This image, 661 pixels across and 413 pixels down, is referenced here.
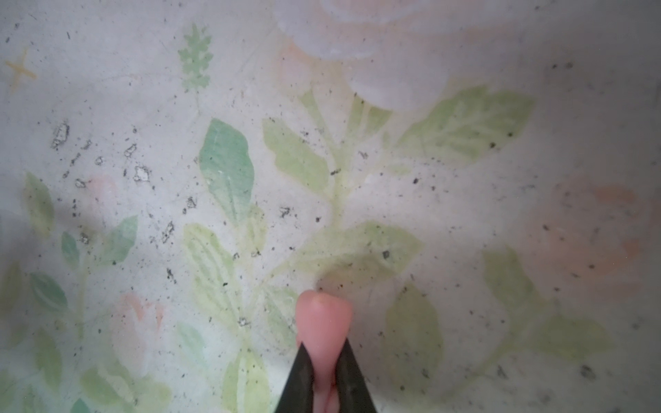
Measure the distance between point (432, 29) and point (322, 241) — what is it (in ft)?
0.335

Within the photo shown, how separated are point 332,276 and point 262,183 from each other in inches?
2.23

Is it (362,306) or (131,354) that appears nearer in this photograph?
(362,306)

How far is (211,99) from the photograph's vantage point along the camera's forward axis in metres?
0.126

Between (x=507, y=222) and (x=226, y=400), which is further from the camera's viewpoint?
(x=226, y=400)

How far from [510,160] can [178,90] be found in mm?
170

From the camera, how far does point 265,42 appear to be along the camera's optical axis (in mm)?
120

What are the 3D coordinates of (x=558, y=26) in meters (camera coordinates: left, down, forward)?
(-0.094, -0.072, 0.093)

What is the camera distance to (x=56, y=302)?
14.9 cm

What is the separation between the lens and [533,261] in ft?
0.308

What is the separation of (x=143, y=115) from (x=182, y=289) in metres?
0.098

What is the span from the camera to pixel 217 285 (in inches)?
4.89

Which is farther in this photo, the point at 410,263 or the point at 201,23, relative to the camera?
the point at 201,23

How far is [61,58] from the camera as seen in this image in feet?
0.492

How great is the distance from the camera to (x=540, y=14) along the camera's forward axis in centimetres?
9.5

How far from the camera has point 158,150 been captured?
13.3cm

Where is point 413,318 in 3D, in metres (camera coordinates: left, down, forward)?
(-0.040, 0.042, 0.103)
